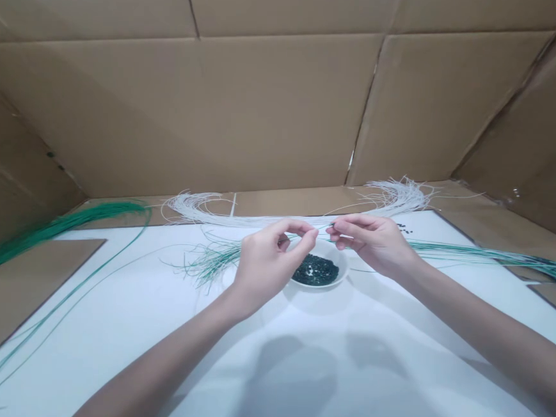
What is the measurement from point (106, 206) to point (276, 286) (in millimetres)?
609

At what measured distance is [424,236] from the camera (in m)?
0.433

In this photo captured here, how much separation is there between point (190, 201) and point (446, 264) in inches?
23.59

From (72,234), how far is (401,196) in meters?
0.820

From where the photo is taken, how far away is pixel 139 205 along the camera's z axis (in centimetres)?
55.6

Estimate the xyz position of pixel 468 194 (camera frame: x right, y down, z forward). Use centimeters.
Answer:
(53.6, -5.3, 57.1)

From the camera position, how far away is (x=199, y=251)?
0.401 m

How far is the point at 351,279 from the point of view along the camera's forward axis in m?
0.346

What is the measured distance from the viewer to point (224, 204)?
1.862 feet

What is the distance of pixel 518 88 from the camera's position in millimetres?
447

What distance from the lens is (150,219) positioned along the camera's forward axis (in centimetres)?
50.7

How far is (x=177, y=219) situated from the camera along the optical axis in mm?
502

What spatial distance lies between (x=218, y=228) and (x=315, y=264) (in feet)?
0.788

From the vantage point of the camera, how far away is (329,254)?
1.244 feet

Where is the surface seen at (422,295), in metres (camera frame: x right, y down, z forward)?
(0.152, 0.122, 0.219)

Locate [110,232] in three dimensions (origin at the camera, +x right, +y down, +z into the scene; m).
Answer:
(-0.391, 0.074, 0.470)
